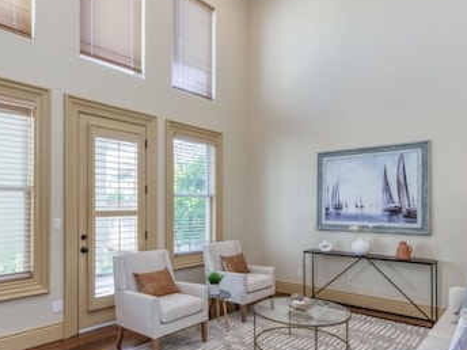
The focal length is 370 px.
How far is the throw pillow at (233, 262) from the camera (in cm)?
450.4
